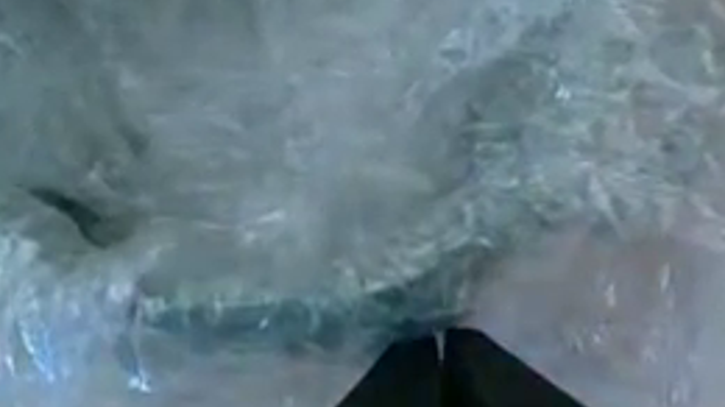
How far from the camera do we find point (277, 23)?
150mm

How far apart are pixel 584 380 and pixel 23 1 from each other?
10.1cm

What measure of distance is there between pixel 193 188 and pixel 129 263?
2.8 cm

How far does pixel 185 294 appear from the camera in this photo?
10.6 centimetres

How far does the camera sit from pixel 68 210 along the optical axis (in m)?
0.13

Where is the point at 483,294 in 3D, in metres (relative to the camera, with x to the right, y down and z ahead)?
(0.014, 0.011, 0.107)

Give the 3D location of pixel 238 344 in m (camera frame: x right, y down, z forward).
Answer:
(-0.014, 0.016, 0.104)

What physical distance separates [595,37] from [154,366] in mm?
72

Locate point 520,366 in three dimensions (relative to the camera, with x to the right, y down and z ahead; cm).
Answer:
(1.6, 1.6, 8.9)

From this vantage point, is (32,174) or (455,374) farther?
(32,174)

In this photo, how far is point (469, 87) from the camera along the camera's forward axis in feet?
0.43

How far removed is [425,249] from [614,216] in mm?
24

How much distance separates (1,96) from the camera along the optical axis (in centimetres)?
13.2

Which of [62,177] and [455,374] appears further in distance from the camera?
[62,177]

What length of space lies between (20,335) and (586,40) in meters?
0.08

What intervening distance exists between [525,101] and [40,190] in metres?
0.07

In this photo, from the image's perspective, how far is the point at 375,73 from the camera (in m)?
0.14

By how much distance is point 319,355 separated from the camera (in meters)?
0.10

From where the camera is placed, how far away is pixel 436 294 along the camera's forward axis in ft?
0.34

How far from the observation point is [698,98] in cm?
12.0
